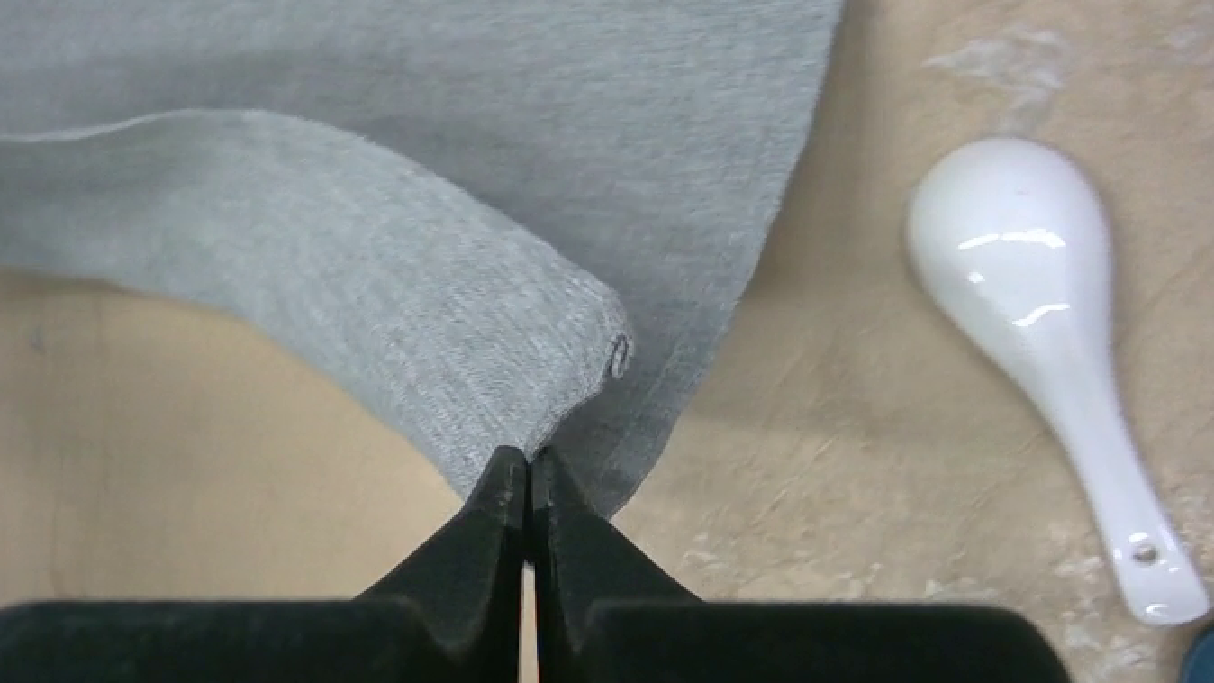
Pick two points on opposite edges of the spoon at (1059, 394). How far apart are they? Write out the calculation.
Physical span ≈ 13.6 cm
Opposite edges: (976, 143), (1133, 615)
Apparent span = √((1133 - 976)² + (615 - 143)²) = 497 px
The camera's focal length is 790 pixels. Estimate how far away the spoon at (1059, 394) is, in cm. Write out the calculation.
Distance = focal length · physical span / apparent span = 790 · 13.6 / 497 = 21.6 cm
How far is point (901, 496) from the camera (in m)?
0.24
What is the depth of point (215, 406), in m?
0.35
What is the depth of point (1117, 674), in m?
0.22
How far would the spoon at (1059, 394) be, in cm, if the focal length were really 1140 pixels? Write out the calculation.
Distance = focal length · physical span / apparent span = 1140 · 13.6 / 497 = 31.2 cm
